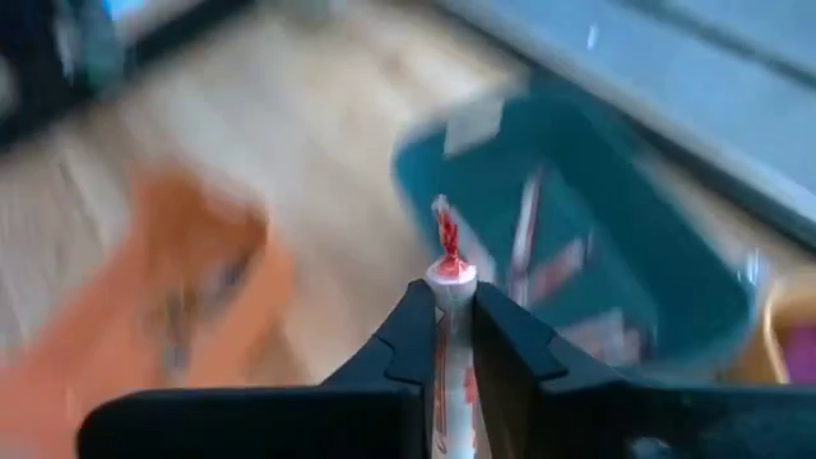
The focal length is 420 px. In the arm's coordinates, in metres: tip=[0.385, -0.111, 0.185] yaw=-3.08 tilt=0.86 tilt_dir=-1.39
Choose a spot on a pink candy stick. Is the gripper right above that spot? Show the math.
Pink candy stick: pixel (445, 276)
Going straight down, the gripper lands at: (456, 301)
Gap right in the picture: about -0.002 m
Gap up in the picture: about 0.001 m
Picture right, in the arm's axes = (cos(yaw), sin(yaw)) = (cos(-3.08), sin(-3.08)) = (-0.998, -0.062)
Picture up, in the arm's axes = (-sin(yaw), cos(yaw)) = (0.062, -0.998)
Move = gap right * picture right + gap up * picture up = -0.002 * (-0.998, -0.062) + 0.001 * (0.062, -0.998) = (0.002, -0.001) m
Goal = tip + move = (0.385, -0.111) + (0.002, -0.001) = (0.387, -0.112) m
Distance to move = sqrt(0.002^2 + (-0.001)^2) = 0.002 m
Lined up (within 0.02 m)? 0.002 < 0.02, so yes
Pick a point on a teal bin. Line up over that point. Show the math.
Teal bin: pixel (580, 242)
Going straight down, the gripper lands at: (456, 301)
Gap right in the picture: about 0.088 m
Gap up in the picture: about 0.104 m
Picture right, in the arm's axes = (cos(yaw), sin(yaw)) = (cos(-3.08), sin(-3.08)) = (-0.998, -0.062)
Picture up, in the arm's axes = (-sin(yaw), cos(yaw)) = (0.062, -0.998)
Move = gap right * picture right + gap up * picture up = 0.088 * (-0.998, -0.062) + 0.104 * (0.062, -0.998) = (-0.081, -0.109) m
Goal = tip + move = (0.385, -0.111) + (-0.081, -0.109) = (0.304, -0.220) m
Distance to move = sqrt((-0.081)^2 + (-0.109)^2) = 0.136 m
Already lined up (within 0.02 m)? 0.136 >= 0.02, so no
